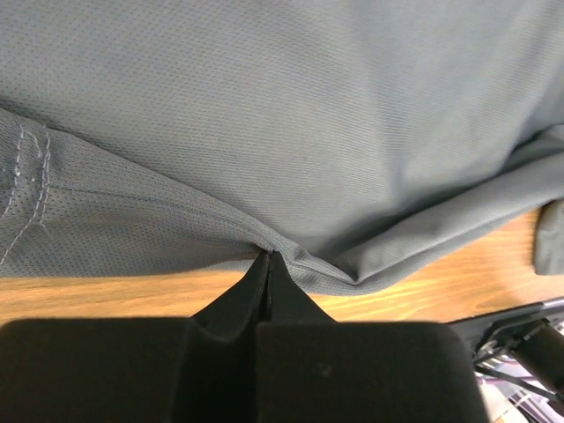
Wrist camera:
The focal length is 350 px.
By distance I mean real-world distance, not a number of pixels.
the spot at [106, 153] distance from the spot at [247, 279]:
6 cm
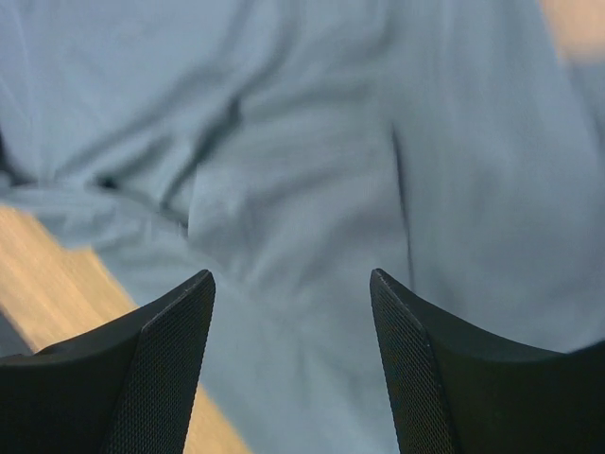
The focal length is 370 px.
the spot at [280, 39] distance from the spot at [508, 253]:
17 cm
